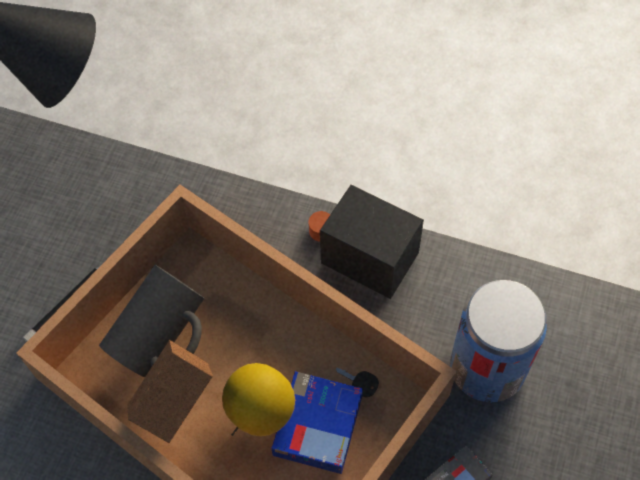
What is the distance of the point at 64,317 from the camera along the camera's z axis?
3.369ft

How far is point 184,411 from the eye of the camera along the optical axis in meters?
0.941

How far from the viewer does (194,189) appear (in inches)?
46.81

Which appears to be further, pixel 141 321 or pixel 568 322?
pixel 568 322

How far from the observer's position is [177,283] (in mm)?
1010

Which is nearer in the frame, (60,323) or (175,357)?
(175,357)

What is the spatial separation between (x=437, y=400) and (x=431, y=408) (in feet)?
0.037

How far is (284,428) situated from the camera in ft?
3.308

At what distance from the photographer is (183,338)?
109.0cm

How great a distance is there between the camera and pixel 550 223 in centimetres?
193.7

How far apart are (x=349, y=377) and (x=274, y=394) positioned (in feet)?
0.414

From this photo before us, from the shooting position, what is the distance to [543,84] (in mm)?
2106

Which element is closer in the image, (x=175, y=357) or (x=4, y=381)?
(x=175, y=357)

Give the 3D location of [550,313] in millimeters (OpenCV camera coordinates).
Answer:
(264, 84, 1099)

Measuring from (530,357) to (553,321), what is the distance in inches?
6.20

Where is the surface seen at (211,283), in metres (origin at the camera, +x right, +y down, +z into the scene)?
(-0.127, 0.051, 1.122)

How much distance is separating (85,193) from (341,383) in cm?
41.0
